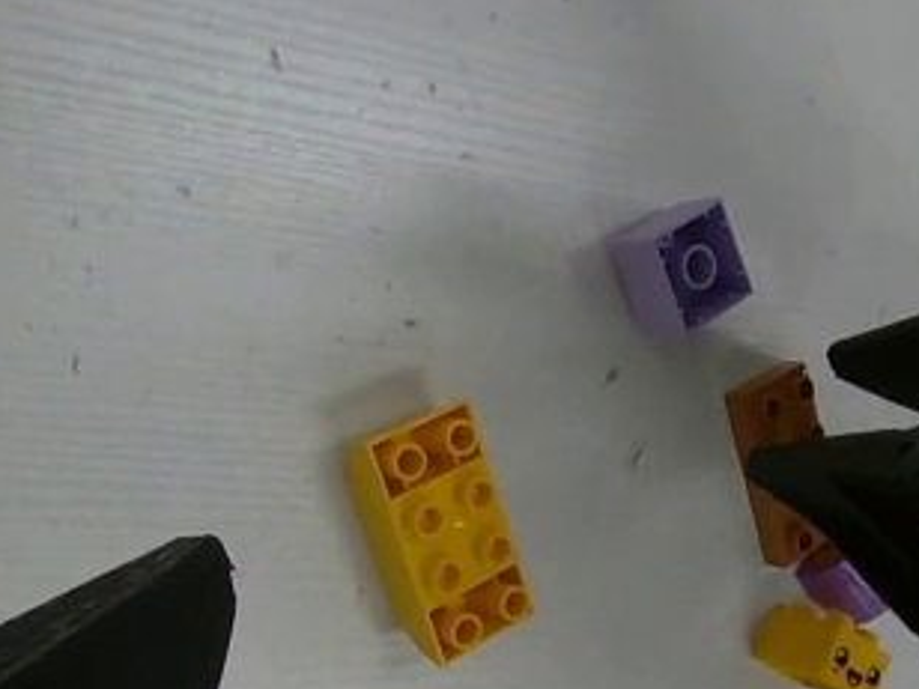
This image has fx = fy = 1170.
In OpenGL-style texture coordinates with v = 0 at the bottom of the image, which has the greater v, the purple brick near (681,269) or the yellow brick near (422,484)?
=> the purple brick
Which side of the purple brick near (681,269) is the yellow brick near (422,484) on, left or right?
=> left
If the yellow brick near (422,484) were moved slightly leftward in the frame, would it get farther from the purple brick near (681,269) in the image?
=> yes
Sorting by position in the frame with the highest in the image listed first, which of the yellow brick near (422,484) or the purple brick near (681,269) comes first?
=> the purple brick
